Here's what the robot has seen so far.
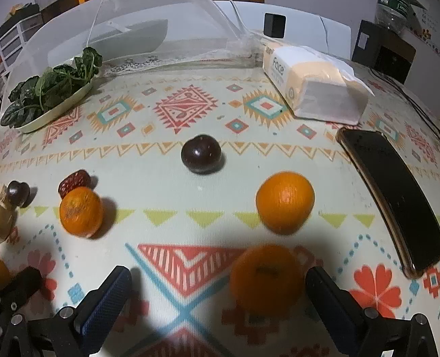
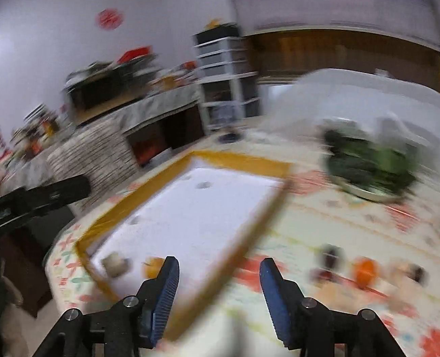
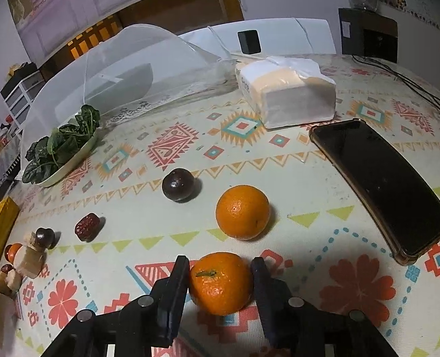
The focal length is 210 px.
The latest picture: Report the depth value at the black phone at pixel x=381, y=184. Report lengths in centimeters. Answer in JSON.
{"estimate_cm": 13}
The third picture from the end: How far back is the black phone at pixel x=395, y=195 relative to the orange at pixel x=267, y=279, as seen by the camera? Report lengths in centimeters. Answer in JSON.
{"estimate_cm": 5}
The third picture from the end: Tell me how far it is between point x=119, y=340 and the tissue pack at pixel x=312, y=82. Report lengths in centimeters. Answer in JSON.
{"estimate_cm": 26}
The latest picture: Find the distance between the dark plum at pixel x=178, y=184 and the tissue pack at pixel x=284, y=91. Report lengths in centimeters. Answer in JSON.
{"estimate_cm": 14}
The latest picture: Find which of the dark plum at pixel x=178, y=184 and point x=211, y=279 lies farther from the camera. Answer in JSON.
{"estimate": "dark plum at pixel x=178, y=184"}
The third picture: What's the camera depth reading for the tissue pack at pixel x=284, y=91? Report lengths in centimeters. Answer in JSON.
{"estimate_cm": 20}
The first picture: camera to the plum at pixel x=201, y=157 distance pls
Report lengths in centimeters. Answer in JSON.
{"estimate_cm": 15}
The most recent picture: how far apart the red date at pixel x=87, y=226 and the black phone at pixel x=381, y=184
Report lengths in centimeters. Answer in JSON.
{"estimate_cm": 27}
